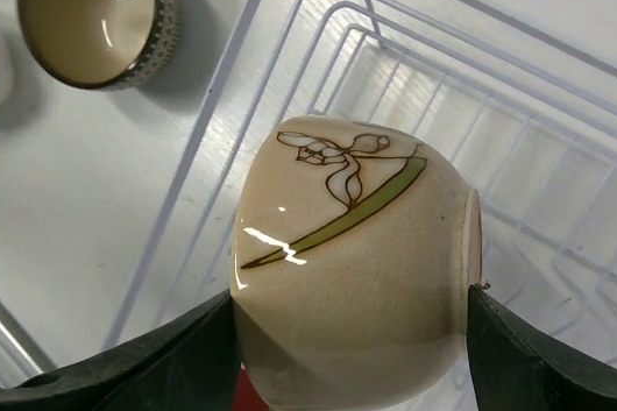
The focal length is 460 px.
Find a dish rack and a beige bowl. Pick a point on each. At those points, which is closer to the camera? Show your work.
Dish rack: at (601, 174), depth ~ 30.0 cm
Beige bowl: at (357, 247), depth ~ 12.9 cm
Comparison: 12.9 < 30.0
Answer: beige bowl
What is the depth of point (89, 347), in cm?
41.0
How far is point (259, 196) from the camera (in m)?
0.13
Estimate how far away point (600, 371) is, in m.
0.08
